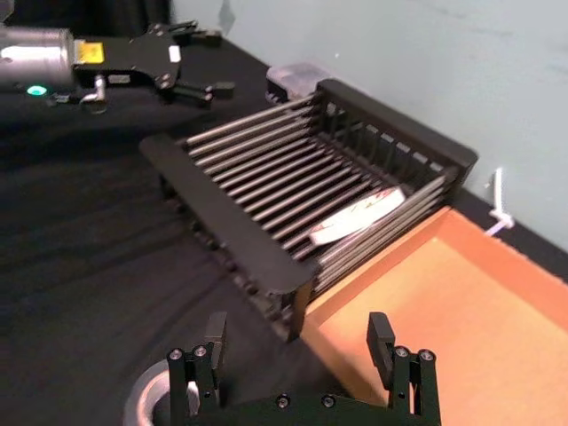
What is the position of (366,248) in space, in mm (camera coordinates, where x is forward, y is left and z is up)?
(290, -67, -25)

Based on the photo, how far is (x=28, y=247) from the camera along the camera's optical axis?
1.122ft

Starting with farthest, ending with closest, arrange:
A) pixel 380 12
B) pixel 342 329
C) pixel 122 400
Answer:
pixel 380 12, pixel 342 329, pixel 122 400

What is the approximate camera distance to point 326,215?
39.3 cm

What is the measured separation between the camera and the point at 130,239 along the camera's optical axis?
0.357 meters

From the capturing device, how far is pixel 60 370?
262 millimetres

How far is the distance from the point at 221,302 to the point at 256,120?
20.7cm

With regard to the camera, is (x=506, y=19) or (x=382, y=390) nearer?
(x=382, y=390)

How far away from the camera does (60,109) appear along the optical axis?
0.530m

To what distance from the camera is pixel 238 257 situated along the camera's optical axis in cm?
23.8

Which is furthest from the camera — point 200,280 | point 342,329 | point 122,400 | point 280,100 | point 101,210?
point 280,100

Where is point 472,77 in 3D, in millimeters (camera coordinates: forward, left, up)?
(397, -214, 161)

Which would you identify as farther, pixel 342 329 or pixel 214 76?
pixel 214 76

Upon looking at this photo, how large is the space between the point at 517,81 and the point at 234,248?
1.127 feet

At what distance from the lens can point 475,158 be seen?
1.115 ft

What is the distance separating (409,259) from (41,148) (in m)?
0.479

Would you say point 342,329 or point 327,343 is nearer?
point 327,343

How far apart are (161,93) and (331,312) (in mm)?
265

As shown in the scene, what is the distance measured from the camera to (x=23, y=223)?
0.364 metres

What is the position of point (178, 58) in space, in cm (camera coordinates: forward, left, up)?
(35.4, 10.9, 16.3)

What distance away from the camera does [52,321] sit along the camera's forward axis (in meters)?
0.289

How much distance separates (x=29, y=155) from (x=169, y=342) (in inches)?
13.34

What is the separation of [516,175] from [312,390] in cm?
33.2
